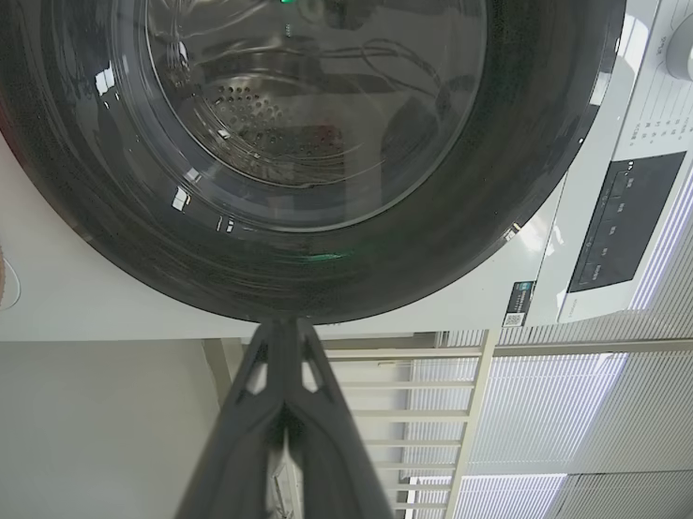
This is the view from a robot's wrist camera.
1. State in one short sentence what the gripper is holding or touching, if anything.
The gripper doesn't appear to be holding anything, and its tip is near the rim of a round, dark glass door.
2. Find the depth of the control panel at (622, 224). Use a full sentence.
The camera sees the control panel at (622, 224) at a depth of 455 millimeters.
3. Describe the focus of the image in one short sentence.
The gripper in the foreground is blurry, while the appliance behind it is fairly clear.
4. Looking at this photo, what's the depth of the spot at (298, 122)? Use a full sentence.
Along the camera's viewing axis, the spot at (298, 122) is 408 millimeters out.
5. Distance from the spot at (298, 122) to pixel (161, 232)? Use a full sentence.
The distance from pixel (161, 232) to the spot at (298, 122) is 158 millimeters.
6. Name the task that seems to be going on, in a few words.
Possibly opening a washing machine
